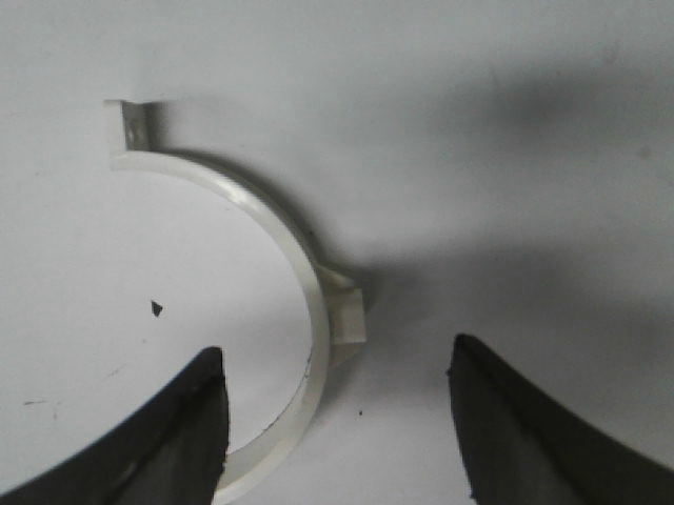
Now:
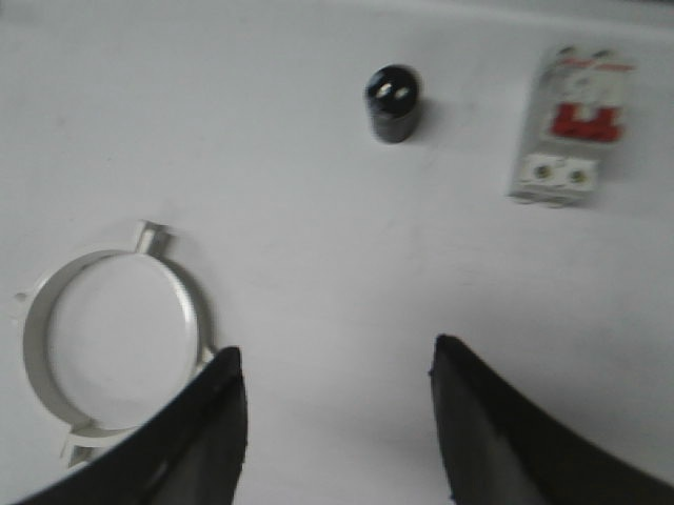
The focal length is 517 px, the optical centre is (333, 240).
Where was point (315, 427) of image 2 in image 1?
out of view
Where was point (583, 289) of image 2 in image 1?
out of view
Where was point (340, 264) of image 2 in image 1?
out of view
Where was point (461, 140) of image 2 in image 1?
out of view
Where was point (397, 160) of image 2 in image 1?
out of view
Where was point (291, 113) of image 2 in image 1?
out of view
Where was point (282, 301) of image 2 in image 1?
out of view
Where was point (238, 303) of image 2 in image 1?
out of view
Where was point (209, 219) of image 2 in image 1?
out of view
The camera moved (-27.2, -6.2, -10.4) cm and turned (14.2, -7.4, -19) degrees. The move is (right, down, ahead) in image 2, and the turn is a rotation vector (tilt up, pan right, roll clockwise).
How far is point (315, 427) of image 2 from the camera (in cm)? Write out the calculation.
In image 1: out of view, so can't triangulate
Depth ≈ 31.6 cm
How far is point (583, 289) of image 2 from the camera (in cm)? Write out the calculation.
In image 1: out of view, so can't triangulate
Depth ≈ 30.7 cm
